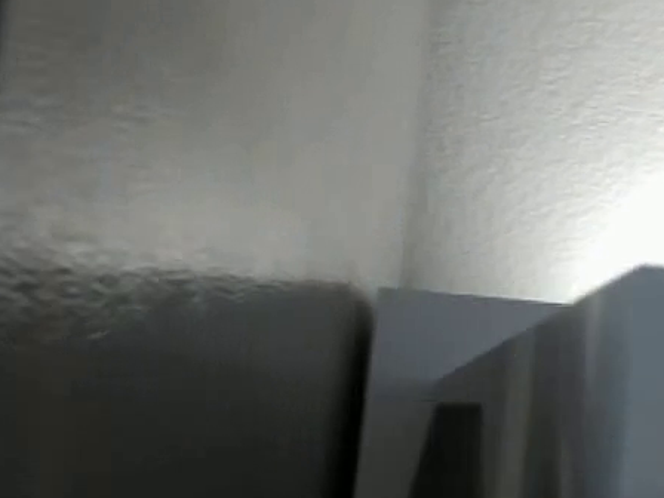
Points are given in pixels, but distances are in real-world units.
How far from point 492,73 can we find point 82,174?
63.8 cm

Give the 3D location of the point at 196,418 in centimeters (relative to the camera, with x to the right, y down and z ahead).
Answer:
(-3.3, 4.4, 29.0)

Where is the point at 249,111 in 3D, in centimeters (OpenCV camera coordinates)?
(-2.1, -3.8, 32.0)

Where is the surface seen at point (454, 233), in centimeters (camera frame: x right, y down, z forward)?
(8.9, -1.2, 79.3)

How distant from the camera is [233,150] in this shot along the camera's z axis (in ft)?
1.014

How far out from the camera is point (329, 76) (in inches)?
17.17

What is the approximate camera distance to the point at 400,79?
65.6 centimetres

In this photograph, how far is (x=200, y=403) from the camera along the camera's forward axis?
0.959 feet

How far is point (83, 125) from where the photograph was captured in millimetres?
209

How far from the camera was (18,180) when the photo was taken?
185 mm

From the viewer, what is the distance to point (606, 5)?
812 millimetres

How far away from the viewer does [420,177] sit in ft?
2.573

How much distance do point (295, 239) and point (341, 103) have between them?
89 millimetres

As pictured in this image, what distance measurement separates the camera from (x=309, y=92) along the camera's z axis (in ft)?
1.315
